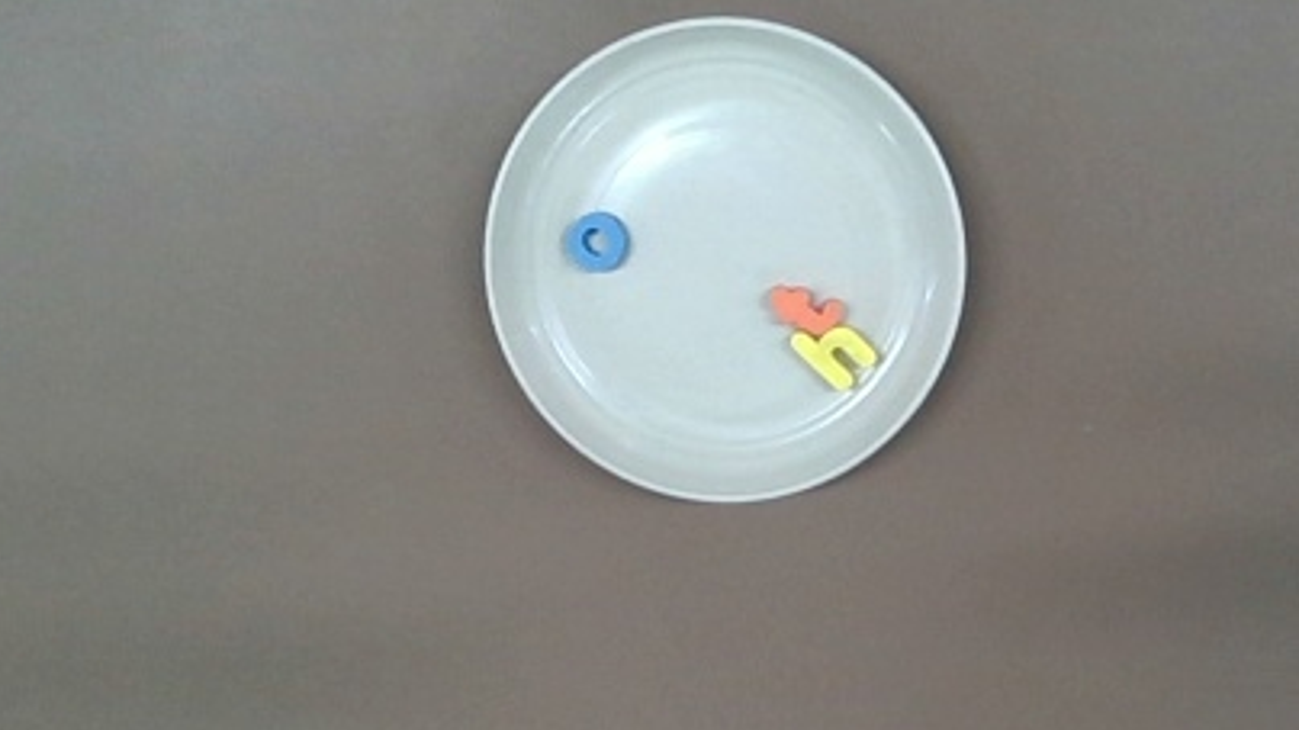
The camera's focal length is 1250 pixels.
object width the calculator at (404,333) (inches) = calculator not found
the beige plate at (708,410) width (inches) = 7.8
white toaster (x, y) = not visible
